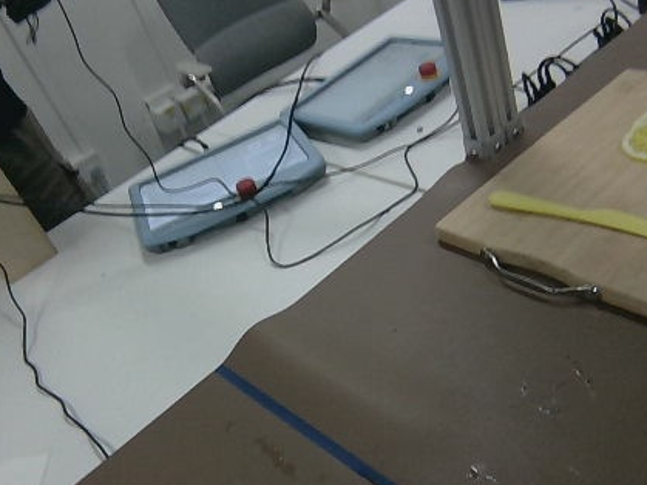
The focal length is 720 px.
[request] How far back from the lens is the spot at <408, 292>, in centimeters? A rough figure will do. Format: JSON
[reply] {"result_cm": 72}
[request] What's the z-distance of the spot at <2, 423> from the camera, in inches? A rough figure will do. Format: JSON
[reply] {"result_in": 38}
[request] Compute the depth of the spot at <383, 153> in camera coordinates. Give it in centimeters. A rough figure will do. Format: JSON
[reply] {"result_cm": 121}
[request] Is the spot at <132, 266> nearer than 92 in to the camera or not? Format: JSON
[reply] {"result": true}
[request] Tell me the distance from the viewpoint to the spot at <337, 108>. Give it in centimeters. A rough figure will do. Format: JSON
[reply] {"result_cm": 131}
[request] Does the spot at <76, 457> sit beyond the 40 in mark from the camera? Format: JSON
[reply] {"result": false}
